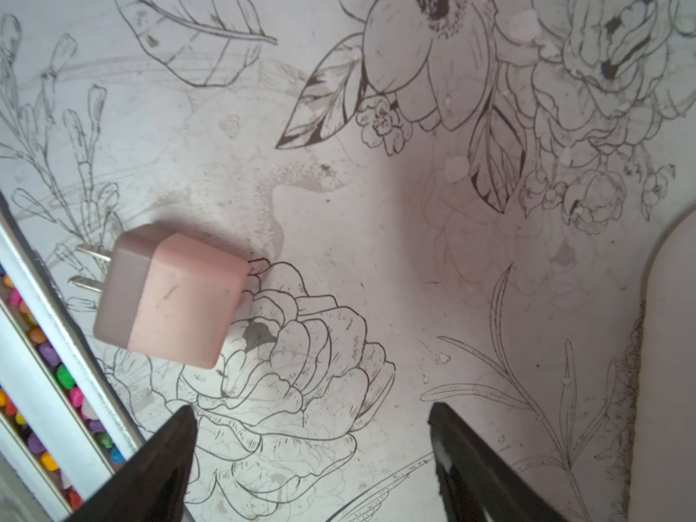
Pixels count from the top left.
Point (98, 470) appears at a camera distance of 13.4 centimeters.
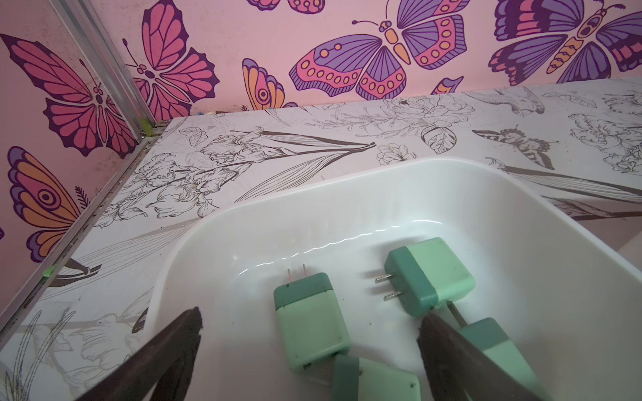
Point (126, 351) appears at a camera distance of 16.5 centimeters.
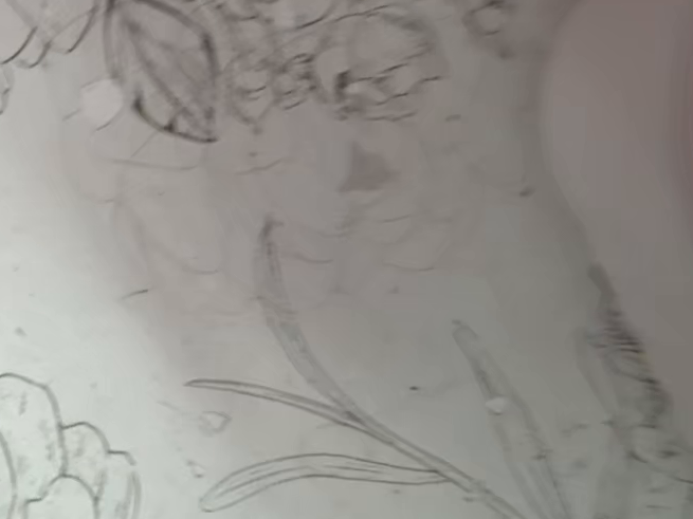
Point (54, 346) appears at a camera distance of 18.7 centimeters.
